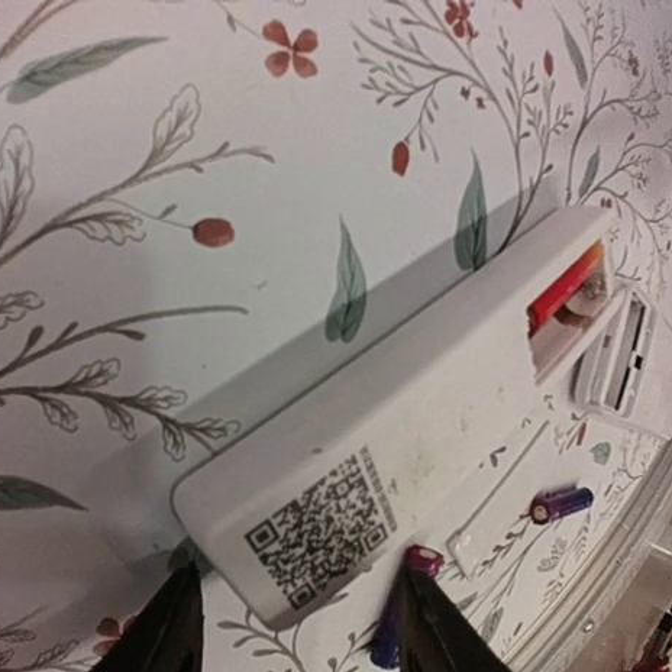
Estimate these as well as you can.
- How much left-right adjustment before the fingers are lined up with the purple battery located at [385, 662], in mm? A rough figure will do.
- Roughly 27 millimeters right for the purple battery located at [385, 662].
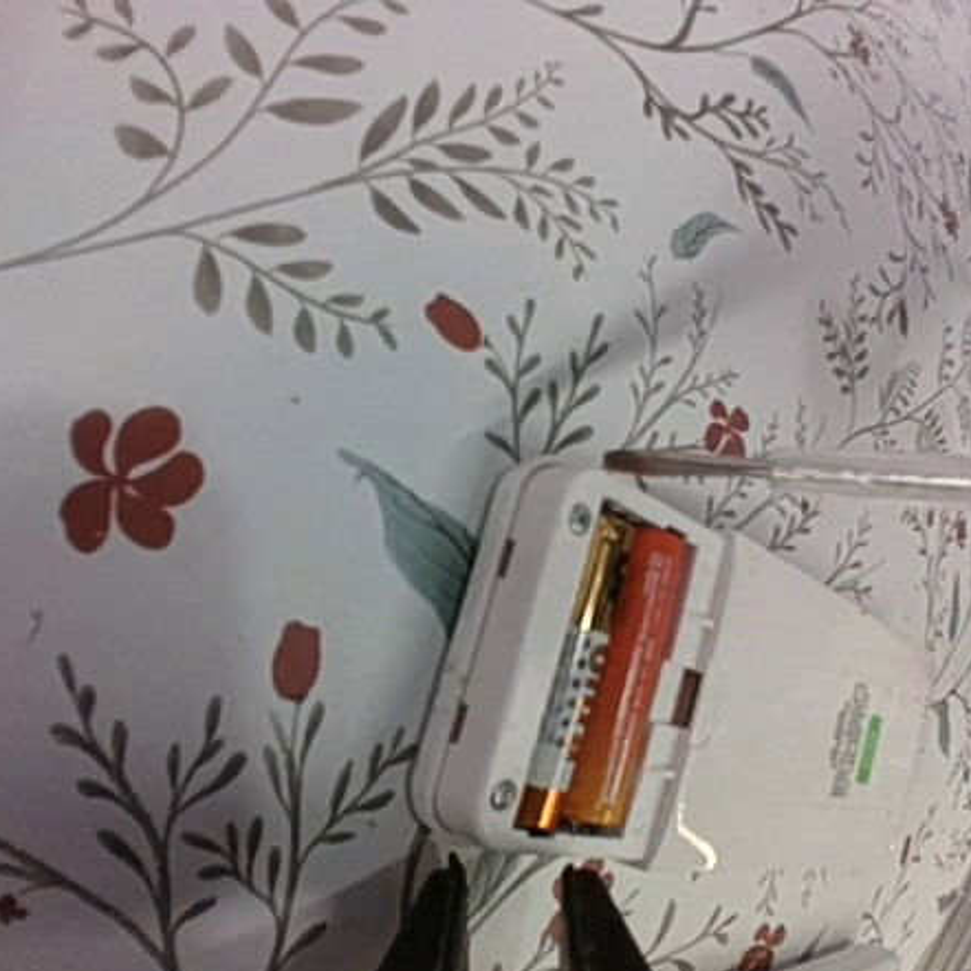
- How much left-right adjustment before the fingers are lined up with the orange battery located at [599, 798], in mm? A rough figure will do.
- Roughly 11 millimeters right for the orange battery located at [599, 798].
